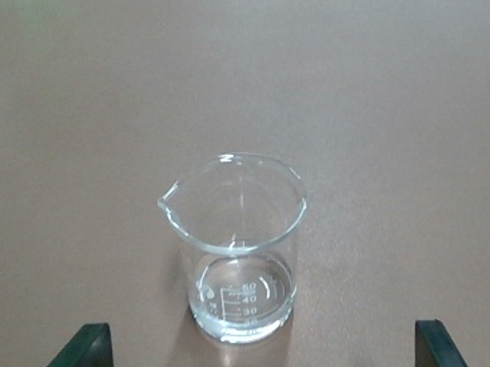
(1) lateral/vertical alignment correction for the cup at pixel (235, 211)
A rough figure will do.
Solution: Needs 2 cm to the left and 2 cm up to point at the cup at pixel (235, 211).
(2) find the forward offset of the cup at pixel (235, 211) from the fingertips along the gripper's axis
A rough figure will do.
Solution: 7 cm or so.
